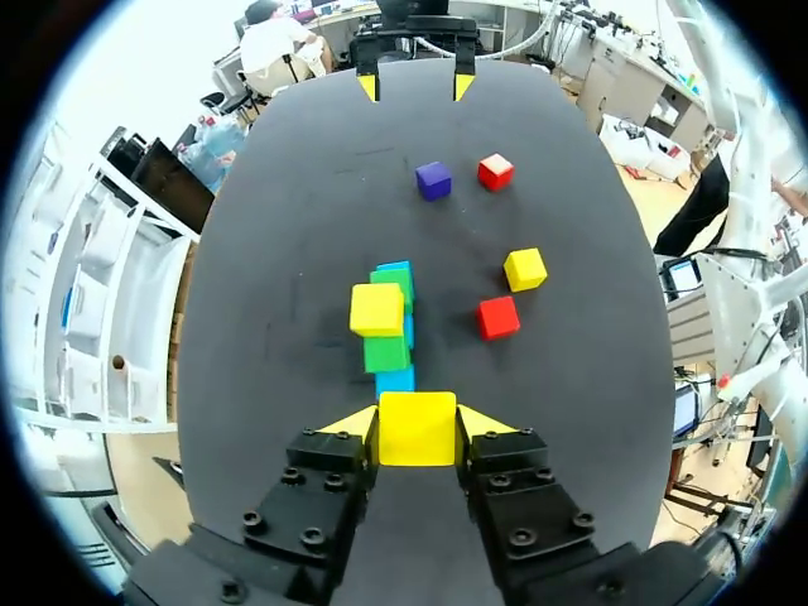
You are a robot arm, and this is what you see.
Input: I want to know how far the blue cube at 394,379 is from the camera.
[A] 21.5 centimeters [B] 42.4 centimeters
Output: A
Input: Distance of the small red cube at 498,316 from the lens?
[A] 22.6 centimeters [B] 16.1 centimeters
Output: A
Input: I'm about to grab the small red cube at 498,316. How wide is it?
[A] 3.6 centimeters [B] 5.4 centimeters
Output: A
